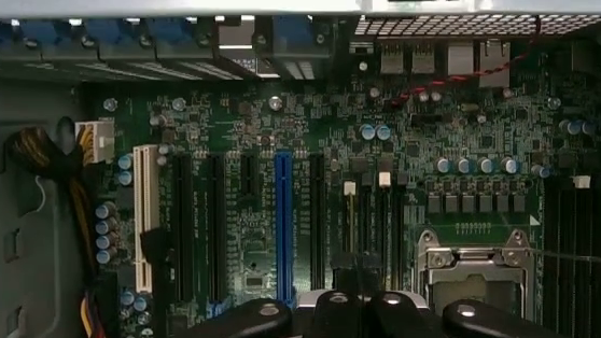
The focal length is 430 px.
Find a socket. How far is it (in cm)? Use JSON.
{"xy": [475, 265], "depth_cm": 25.6}
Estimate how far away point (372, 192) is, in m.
0.25
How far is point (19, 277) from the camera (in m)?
0.20
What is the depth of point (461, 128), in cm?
25.9
